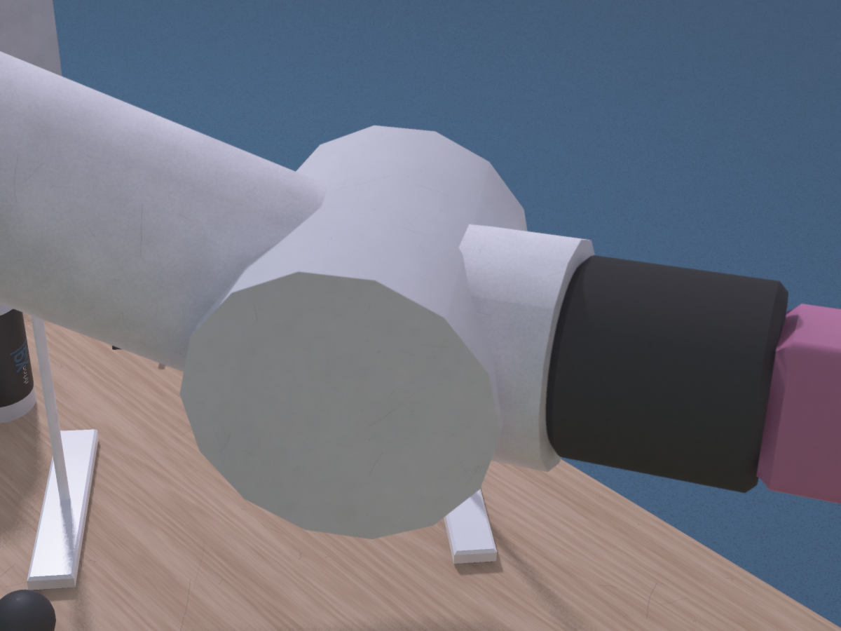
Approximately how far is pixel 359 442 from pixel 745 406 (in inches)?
4.60

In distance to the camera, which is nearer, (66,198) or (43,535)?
(66,198)

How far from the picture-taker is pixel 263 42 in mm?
3509

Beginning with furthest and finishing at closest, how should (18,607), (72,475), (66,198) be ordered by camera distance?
(72,475) → (18,607) → (66,198)

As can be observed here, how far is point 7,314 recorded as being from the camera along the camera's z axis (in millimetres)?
895

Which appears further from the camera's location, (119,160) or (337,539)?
(337,539)

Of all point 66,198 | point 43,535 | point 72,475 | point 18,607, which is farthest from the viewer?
point 72,475

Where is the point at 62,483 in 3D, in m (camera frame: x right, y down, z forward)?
(-0.252, 0.118, 0.836)

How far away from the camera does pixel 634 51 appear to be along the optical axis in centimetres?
358.1

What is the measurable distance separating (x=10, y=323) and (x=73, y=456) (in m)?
0.112

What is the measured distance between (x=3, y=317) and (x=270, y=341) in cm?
60.0

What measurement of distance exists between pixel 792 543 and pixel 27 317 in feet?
3.926

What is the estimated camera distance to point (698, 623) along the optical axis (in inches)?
30.97

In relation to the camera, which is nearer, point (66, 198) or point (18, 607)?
point (66, 198)

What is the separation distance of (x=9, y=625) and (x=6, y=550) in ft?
0.358

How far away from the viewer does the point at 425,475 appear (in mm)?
373

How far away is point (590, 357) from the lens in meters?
0.354

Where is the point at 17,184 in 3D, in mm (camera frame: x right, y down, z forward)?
(-120, -39, 355)

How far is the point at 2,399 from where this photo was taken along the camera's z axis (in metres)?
0.925

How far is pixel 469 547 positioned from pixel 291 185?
488mm

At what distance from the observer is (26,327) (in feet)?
3.449

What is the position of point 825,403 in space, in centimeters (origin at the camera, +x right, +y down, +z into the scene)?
(11.4, 2.5, 33.4)

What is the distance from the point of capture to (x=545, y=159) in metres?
2.891
